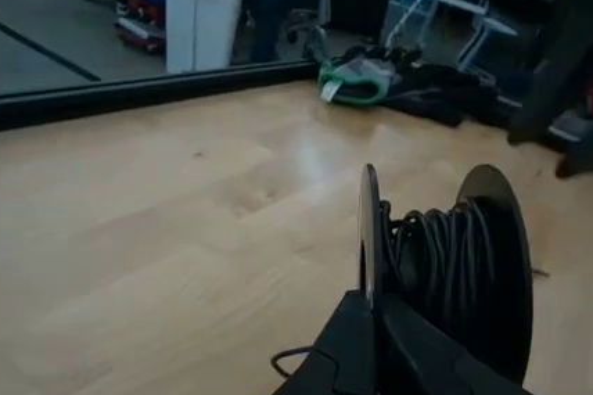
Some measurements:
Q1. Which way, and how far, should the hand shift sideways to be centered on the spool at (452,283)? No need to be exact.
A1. 21 mm right.

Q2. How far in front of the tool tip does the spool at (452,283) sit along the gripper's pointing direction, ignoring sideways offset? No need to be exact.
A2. 12 mm.

